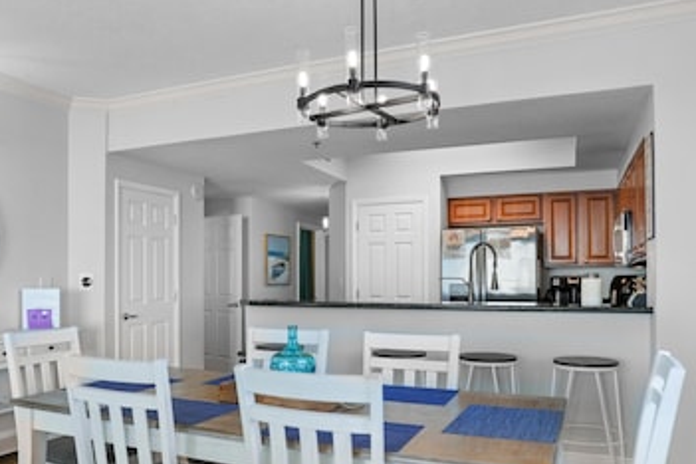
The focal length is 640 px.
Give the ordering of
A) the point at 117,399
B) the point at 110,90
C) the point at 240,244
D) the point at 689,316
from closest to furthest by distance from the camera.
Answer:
the point at 117,399 < the point at 689,316 < the point at 110,90 < the point at 240,244

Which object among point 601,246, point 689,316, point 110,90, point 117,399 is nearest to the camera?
point 117,399

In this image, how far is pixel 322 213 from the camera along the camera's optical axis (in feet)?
35.0

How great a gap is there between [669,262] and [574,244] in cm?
329

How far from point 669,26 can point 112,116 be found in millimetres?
3779

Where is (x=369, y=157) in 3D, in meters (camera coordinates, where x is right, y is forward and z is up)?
(0.21, 7.10, 0.79)

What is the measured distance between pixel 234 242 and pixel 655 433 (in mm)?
7015

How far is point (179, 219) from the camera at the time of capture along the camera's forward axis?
19.5 ft

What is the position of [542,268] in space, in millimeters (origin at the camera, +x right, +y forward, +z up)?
(1988, 6885, -401)

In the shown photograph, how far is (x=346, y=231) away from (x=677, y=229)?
3.92 m

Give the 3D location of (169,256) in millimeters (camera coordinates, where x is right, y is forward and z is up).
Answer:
(-1650, 5758, -231)

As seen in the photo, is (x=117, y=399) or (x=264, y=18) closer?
(x=117, y=399)

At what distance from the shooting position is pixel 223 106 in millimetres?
4639

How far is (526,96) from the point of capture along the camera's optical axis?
152 inches

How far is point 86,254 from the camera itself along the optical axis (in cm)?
482

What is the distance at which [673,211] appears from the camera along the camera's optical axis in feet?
11.7

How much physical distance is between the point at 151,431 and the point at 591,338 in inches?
112

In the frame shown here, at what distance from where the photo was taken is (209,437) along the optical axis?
1993mm

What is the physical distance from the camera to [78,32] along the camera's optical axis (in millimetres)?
3663

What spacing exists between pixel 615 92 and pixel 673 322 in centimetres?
129

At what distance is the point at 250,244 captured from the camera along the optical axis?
8.37 m

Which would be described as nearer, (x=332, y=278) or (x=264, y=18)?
(x=264, y=18)

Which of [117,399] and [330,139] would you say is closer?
[117,399]
